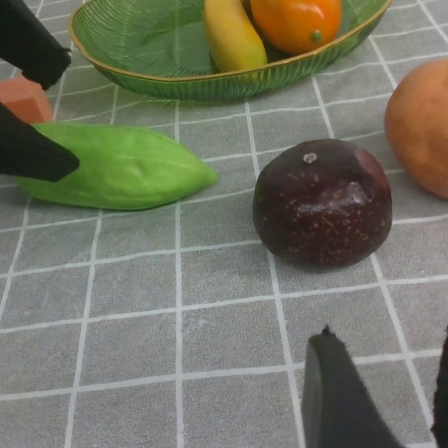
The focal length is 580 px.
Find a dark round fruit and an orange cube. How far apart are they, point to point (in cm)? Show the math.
Dark round fruit: pixel (321, 202), depth ≈ 25.3 cm
Orange cube: pixel (22, 99), depth ≈ 40.2 cm
Offset in the image plane ≈ 18.5 cm
Depth offset = 40.2 - 25.3 = 14.9 cm
Distance = sqrt(offset in the image plane^2 + depth offset^2) = sqrt(18.5^2 + 14.9^2) = 23.8 cm
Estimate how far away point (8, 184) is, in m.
0.39
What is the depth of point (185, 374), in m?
0.26
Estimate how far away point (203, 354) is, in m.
0.26
